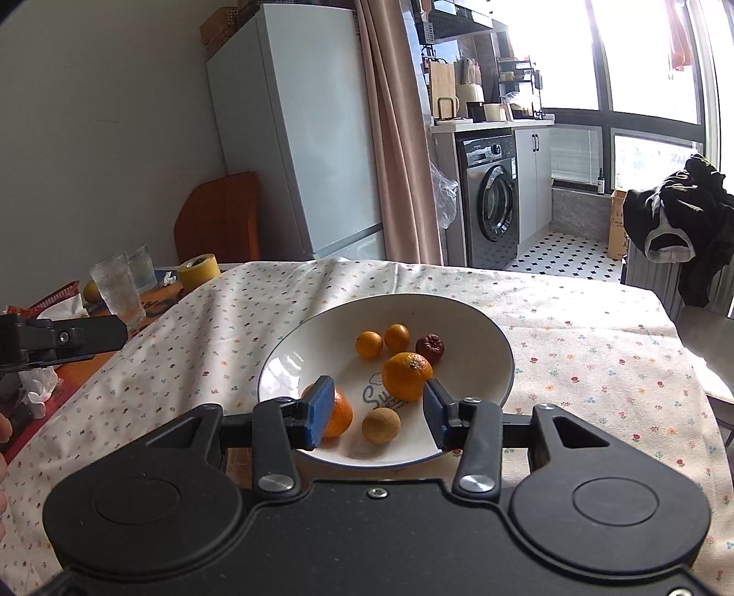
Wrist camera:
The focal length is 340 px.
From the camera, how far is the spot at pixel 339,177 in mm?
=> It's about 1094 mm away.
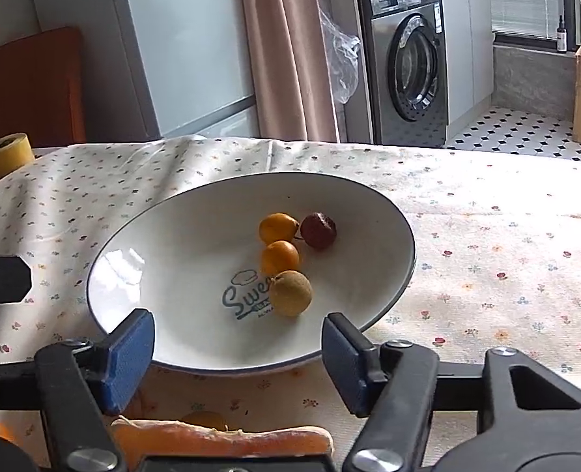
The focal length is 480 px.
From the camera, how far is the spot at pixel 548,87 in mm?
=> It's about 2290 mm away.
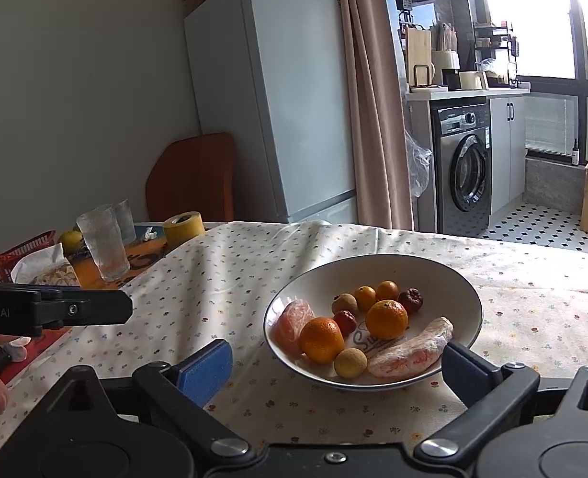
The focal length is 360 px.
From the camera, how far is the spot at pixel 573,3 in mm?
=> It's about 1492 mm away.
